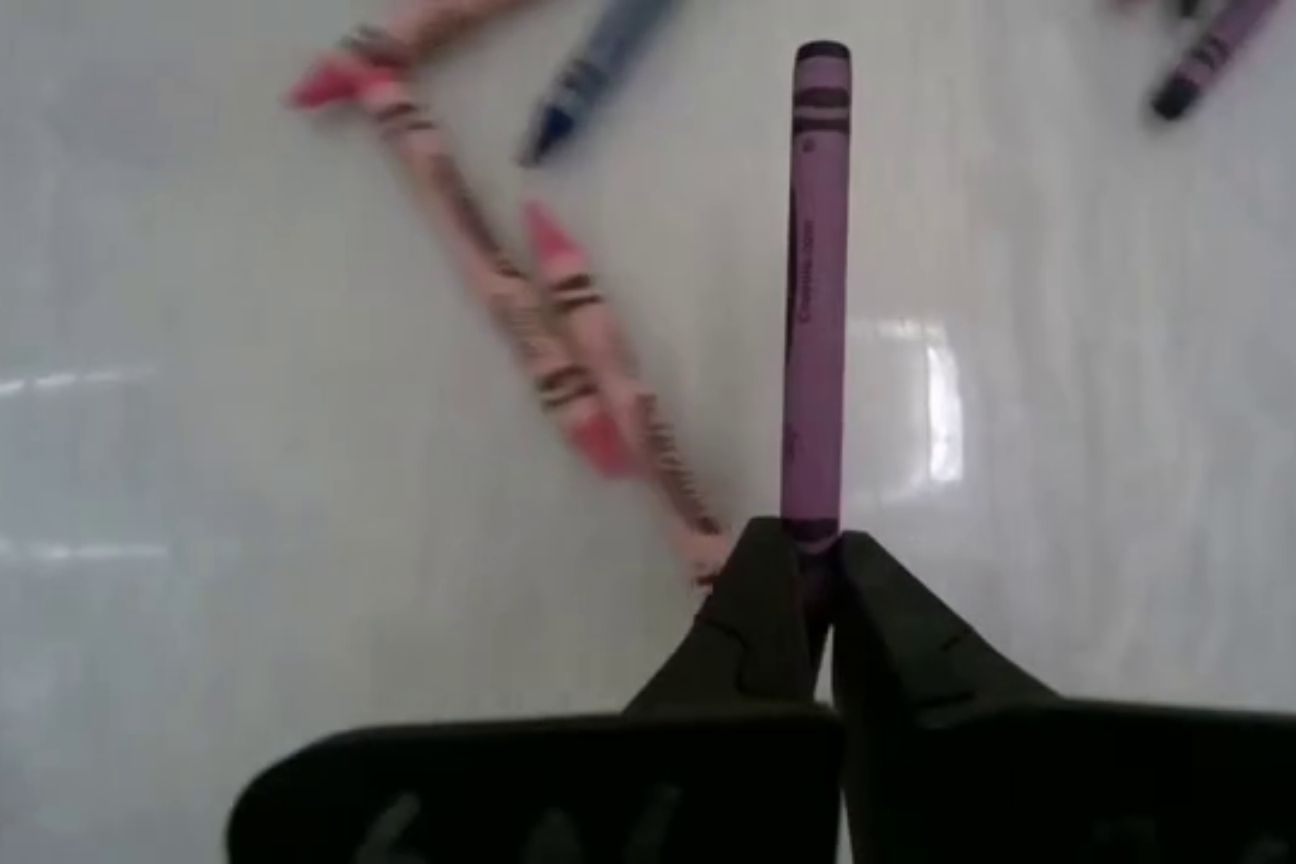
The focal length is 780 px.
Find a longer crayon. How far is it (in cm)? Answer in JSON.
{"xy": [500, 286], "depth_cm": 14.4}
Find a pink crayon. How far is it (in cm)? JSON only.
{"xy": [591, 322], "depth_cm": 14.3}
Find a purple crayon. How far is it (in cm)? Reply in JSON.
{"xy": [1189, 94], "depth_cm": 16.2}
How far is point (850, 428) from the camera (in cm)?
14.9
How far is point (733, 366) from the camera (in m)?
0.149
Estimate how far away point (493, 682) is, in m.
0.135
